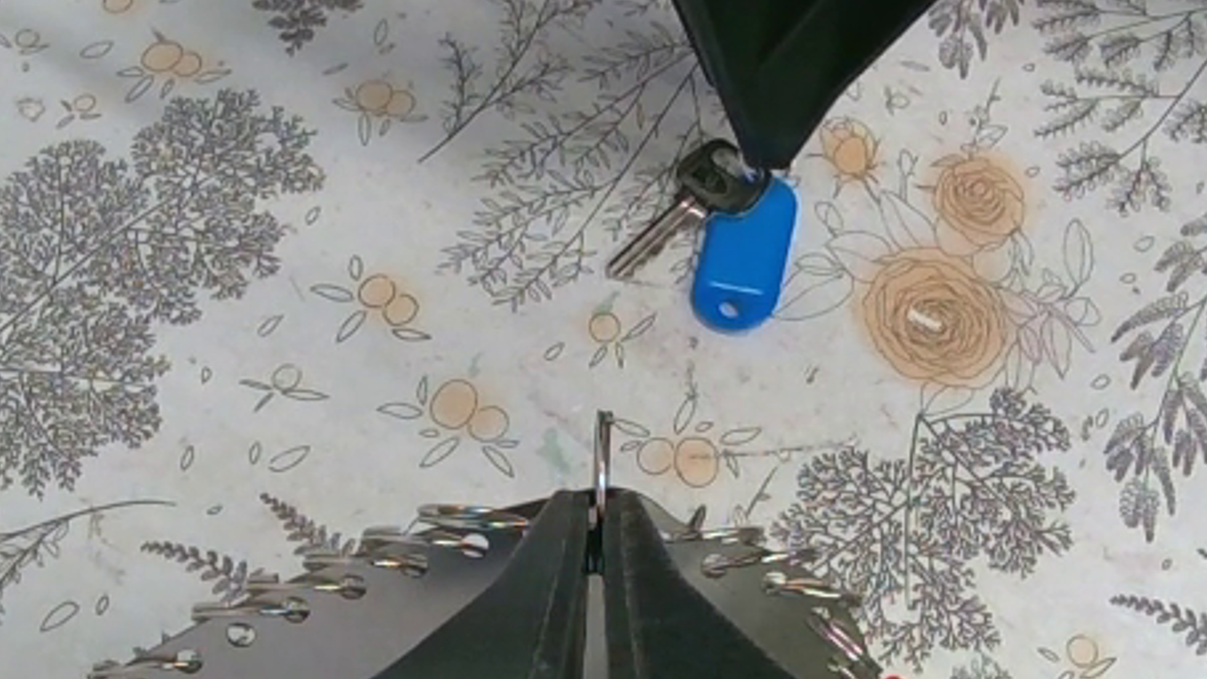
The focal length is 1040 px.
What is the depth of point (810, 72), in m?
0.239
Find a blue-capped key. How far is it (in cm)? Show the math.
Location: (744, 258)
Edges: (704, 245), (786, 263)
Size in pixels = √((786 − 704)² + (263 − 245)²) = 84 px
Real size ≈ 2.2 cm
Depth = focal length × real size / size in pixels = 1040 × 2.2 / 84 = 27.2 cm
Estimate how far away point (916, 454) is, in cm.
25.7
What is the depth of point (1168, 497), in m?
0.259
